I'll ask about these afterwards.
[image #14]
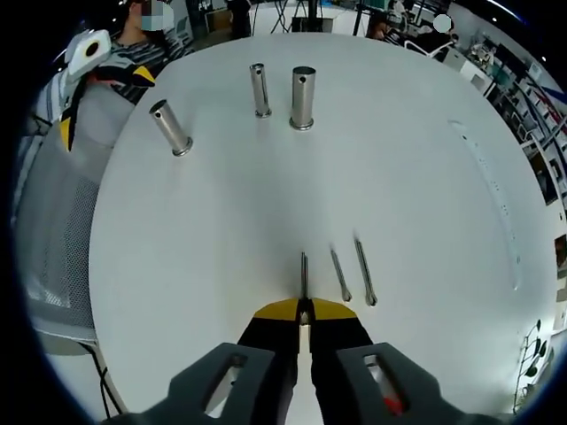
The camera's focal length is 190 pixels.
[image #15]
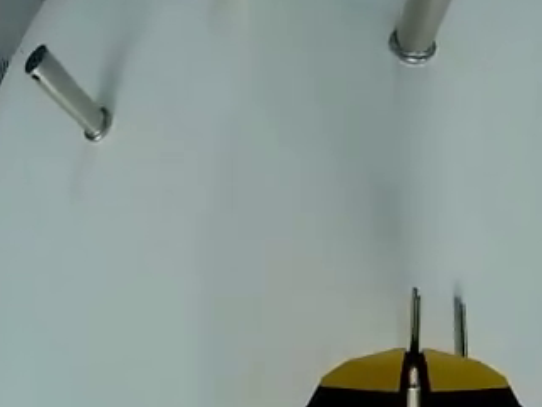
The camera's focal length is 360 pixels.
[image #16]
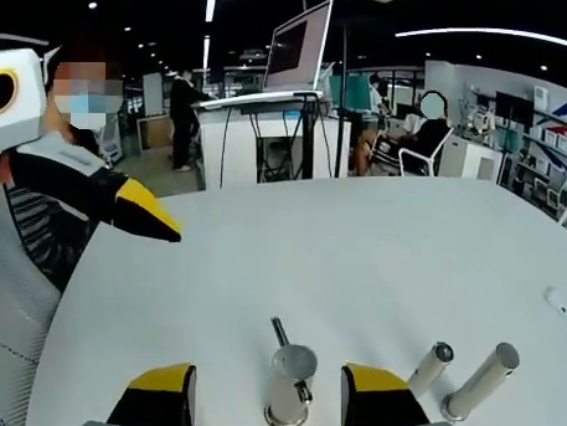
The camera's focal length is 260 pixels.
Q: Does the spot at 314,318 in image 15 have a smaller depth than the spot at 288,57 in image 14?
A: yes
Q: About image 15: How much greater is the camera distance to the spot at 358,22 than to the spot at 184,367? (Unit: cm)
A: around 3.5 centimeters
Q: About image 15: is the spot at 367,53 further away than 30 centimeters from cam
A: no
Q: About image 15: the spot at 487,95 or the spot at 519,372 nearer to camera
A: the spot at 519,372
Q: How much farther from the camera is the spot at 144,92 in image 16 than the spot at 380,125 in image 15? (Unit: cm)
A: 391.7 centimeters
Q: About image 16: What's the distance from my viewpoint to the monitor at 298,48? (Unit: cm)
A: around 58.4 centimeters
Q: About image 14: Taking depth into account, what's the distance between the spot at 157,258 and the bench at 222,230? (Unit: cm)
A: around 7.0 centimeters
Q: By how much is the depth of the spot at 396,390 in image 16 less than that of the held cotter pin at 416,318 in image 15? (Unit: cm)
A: 6.0 centimeters
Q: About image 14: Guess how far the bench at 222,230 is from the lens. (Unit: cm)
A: around 14.1 centimeters
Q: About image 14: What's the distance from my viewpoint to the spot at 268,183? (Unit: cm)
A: around 15.6 centimeters
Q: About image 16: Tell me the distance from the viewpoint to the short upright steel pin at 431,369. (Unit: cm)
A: around 10.1 centimeters
